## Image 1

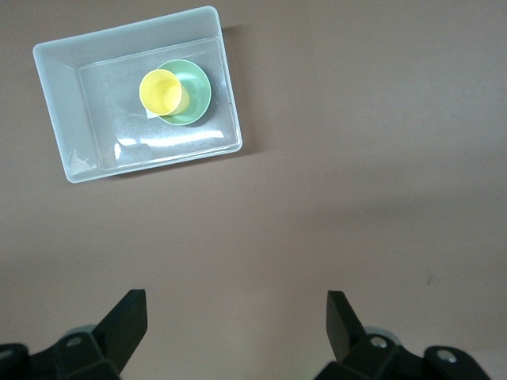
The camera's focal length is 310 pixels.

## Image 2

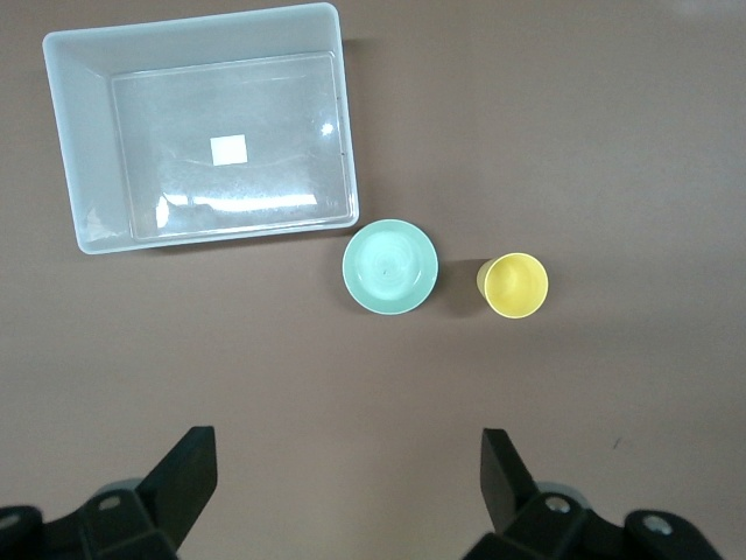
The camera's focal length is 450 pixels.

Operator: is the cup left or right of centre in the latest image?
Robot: right
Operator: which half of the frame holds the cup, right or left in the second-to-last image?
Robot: left
